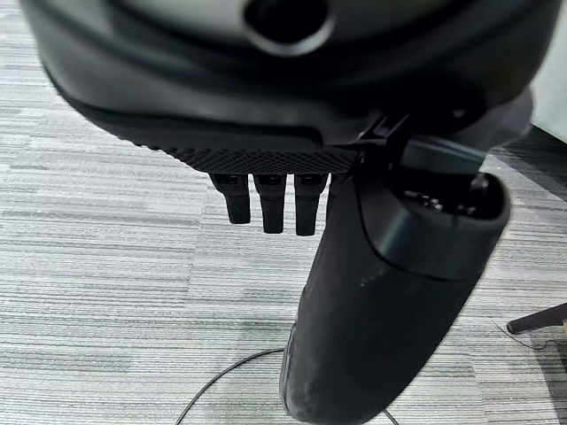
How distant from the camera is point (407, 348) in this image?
0.228 ft

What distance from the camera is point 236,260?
0.566 meters

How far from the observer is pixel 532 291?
0.597 meters

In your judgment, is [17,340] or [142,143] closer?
[142,143]

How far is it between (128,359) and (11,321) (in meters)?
0.231

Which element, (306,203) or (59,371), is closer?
(306,203)

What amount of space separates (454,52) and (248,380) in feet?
1.717

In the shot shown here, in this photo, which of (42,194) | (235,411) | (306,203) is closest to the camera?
(306,203)

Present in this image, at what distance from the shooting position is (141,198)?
62.6 centimetres

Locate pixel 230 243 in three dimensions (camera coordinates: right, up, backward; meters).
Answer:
(-0.143, -0.043, -0.586)

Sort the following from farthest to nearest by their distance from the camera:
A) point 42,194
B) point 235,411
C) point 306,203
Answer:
1. point 42,194
2. point 235,411
3. point 306,203

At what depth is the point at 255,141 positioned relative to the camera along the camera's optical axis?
6.4 cm

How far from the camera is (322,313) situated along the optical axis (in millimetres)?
76

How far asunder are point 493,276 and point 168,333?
2.275ft

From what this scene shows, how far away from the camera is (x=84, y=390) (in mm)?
434

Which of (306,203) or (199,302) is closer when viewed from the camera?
(306,203)

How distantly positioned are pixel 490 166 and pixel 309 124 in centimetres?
93.4

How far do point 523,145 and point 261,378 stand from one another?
1009mm

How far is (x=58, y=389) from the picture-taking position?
43.1 cm

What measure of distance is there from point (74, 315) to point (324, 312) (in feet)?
1.979

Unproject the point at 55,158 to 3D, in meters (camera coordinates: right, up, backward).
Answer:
(-0.603, 0.163, -0.669)

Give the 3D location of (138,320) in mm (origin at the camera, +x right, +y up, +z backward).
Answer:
(-290, -180, -495)

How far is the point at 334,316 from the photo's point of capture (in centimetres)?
7.2
